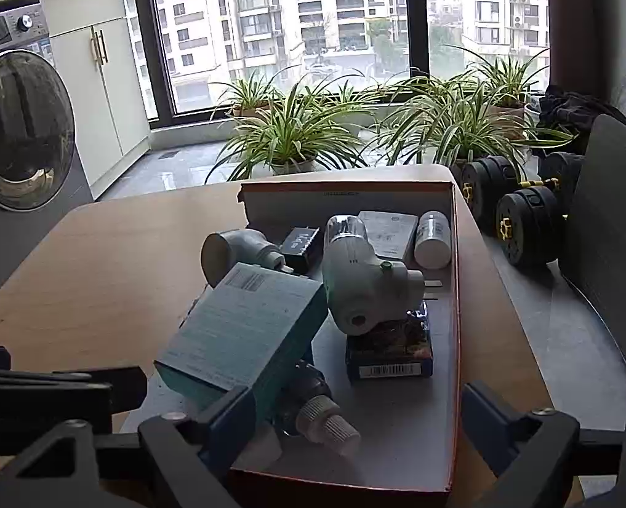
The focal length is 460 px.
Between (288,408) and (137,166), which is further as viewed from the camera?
(137,166)

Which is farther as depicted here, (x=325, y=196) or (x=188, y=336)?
(x=325, y=196)

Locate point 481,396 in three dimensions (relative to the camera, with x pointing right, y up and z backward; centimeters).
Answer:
(4.2, -3.6, -10.6)

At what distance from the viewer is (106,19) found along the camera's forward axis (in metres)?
1.625

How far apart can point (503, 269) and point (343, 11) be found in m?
1.395

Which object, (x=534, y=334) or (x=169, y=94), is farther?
(x=169, y=94)

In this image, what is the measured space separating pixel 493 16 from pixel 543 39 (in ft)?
0.845

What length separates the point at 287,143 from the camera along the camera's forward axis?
134.3 cm

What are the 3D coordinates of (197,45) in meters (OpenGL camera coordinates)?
(-0.554, 0.972, -1.949)

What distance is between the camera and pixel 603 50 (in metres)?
1.410

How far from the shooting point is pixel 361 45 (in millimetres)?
1885

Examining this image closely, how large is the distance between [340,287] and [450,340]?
0.098 m

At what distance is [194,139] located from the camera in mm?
2097

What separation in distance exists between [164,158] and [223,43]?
593 millimetres

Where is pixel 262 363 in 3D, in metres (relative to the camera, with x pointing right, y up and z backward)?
(-0.028, -0.059, -0.246)

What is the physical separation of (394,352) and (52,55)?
5.113 ft

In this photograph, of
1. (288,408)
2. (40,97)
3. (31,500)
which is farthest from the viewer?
(40,97)

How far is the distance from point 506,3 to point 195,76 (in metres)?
1.453

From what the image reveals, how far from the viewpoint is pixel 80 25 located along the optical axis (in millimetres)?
1451

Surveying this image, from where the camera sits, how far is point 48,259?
1.795 ft

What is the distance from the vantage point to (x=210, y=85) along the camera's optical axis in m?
2.051

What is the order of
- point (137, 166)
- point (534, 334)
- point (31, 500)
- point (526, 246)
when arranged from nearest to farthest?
point (31, 500) → point (534, 334) → point (526, 246) → point (137, 166)

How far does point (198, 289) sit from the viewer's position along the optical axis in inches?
17.08
